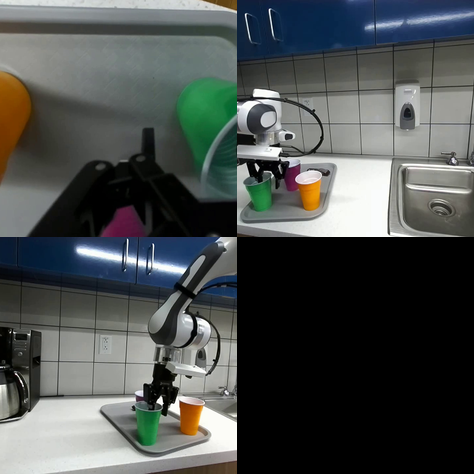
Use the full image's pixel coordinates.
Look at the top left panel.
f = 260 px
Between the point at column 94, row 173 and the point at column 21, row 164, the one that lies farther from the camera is the point at column 21, row 164.
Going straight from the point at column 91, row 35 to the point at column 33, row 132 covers one hundred two millimetres.
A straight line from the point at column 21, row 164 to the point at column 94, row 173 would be one hundred sixty-six millimetres long.
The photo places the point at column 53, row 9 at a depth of one hundred ninety-nine millimetres.
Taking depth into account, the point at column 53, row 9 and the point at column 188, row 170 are one hundred ninety-five millimetres apart.
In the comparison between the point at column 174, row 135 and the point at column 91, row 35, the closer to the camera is the point at column 91, row 35.
